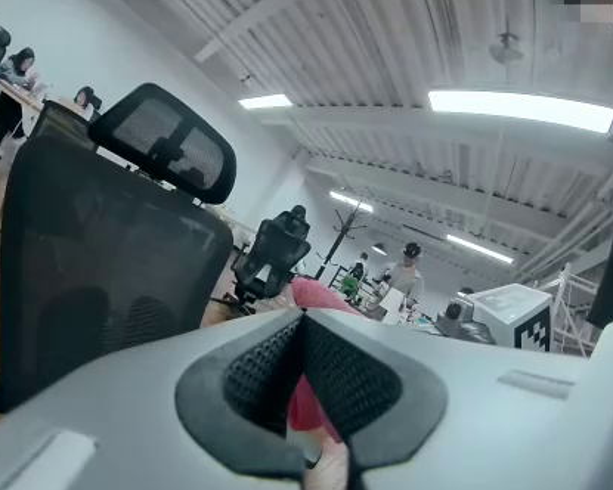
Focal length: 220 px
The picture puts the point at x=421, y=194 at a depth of 3.32 m.
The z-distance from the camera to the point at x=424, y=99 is 1.83 m.
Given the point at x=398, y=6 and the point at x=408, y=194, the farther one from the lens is the point at x=408, y=194.
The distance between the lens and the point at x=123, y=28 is 1.67 m.
